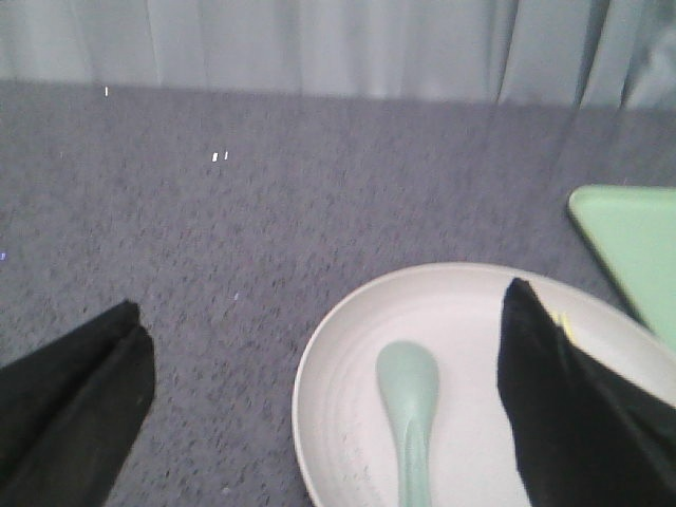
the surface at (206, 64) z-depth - 65.3 centimetres
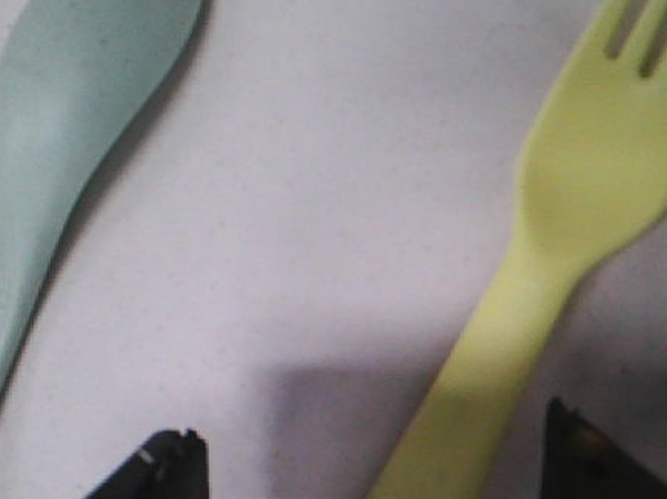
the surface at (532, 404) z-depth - 13.3 centimetres
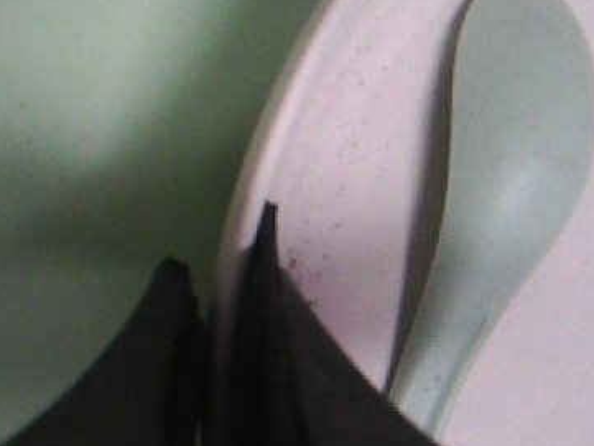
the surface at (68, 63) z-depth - 12.9 centimetres
